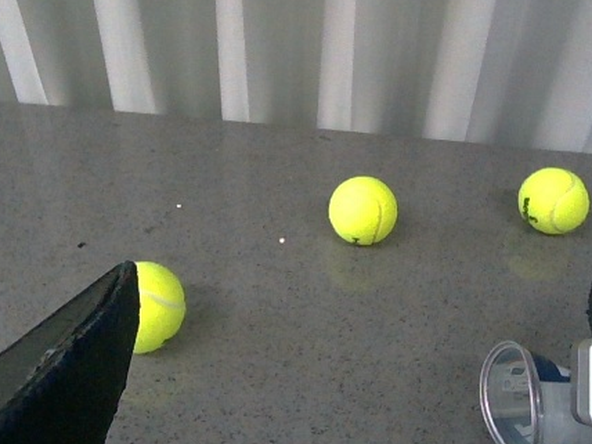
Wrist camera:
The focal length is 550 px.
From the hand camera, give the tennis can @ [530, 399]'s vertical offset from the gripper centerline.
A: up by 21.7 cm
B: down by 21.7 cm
B: down by 21.7 cm
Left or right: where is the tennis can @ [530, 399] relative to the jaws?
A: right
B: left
A: right
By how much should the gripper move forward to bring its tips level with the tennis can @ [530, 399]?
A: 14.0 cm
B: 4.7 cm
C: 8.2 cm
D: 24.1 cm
A: 14.0 cm
